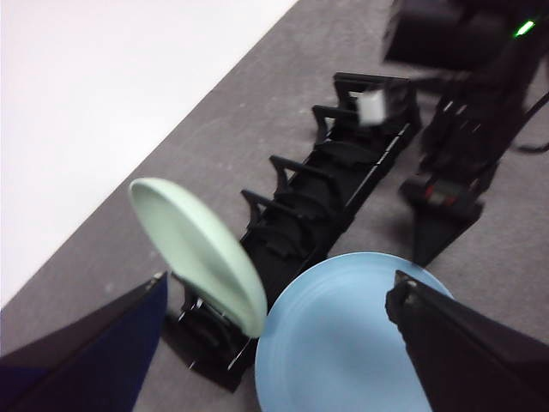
(1) From the fingertips, how far forward (along the gripper axis) is the blue plate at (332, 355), in centimetres? Answer in JSON.
Solution: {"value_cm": 20.0}
(2) In the gripper's frame of reference, is the blue plate up or down from the jaws' axis, and how much, in centimetres? Answer in JSON. Use signs: + is up.
Solution: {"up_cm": -20.6}
(3) The blue plate right of the gripper? Answer in JSON.
Solution: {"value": true}
